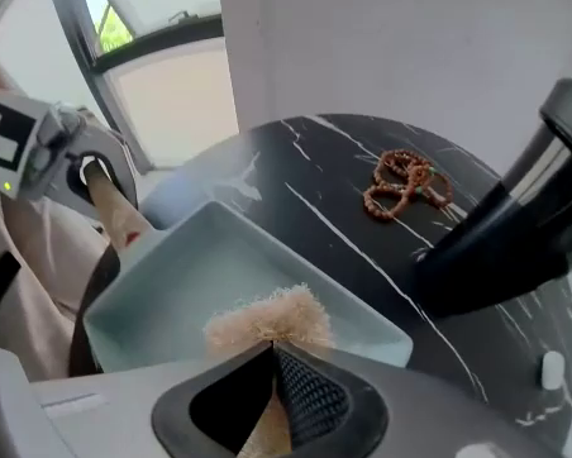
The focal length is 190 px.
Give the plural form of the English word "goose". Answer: The plural of "goose" is "geese".
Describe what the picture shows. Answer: Seen from a gripper's camera, a round dark table with white veins holds a pale green tray, a bundle of beaded loops and a tall black object, with a tan fibrous item at the gripper's jaws and another gripper at the left.
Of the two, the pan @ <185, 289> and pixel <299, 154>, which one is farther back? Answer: Pixel <299, 154>.
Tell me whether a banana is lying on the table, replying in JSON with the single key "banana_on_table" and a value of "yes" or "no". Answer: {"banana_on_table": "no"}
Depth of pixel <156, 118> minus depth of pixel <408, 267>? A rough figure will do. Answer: 33 in.
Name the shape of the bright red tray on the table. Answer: The tray is pale green rather than red, and it is rectangular.
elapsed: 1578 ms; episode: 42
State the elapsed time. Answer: The elapsed time is 1578 ms.
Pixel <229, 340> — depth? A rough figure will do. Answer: 4 in.
